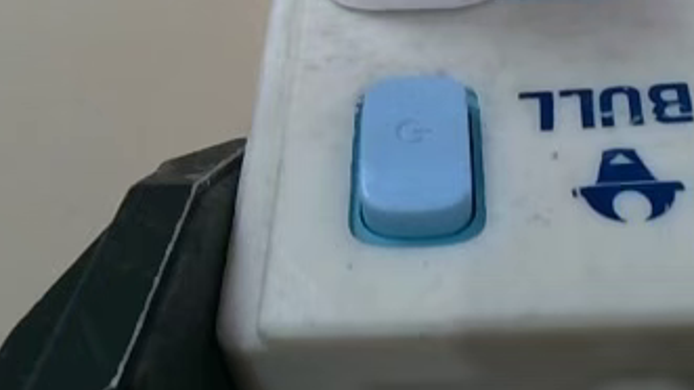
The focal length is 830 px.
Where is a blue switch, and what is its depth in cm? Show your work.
Location: (414, 145)
Opposite edges: (357, 159), (472, 159)
Apparent span = 472 - 357 = 115 px
Real span ≈ 1.1 cm
Depth = focal length * real span / apparent span = 830 * 1.1 / 115 = 7.9 cm
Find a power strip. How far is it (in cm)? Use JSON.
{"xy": [562, 248], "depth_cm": 7.3}
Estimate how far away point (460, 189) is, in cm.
7.4
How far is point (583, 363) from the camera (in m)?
0.072
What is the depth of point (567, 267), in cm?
7.2
